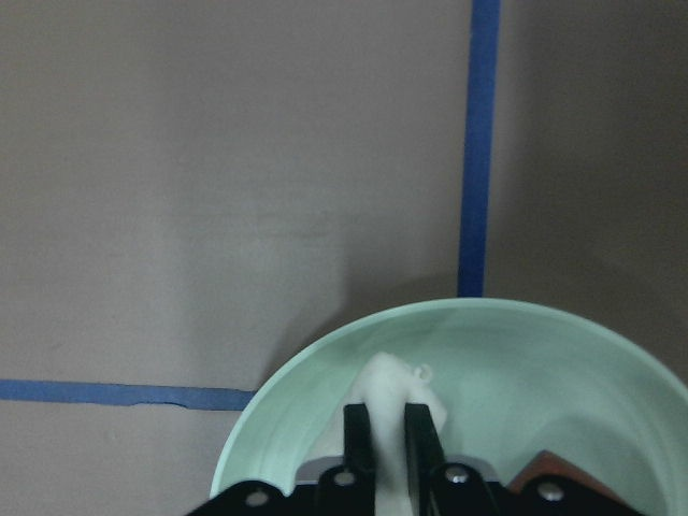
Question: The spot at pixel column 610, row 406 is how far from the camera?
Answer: Approximately 7.4 inches.

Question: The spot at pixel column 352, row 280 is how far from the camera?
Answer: Approximately 7.8 inches.

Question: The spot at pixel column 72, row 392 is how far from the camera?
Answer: Approximately 8.6 inches.

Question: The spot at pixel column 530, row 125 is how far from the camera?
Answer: Approximately 7.1 inches.

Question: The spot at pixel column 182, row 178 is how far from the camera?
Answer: Approximately 7.8 inches.

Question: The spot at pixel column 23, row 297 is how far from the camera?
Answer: Approximately 8.4 inches.

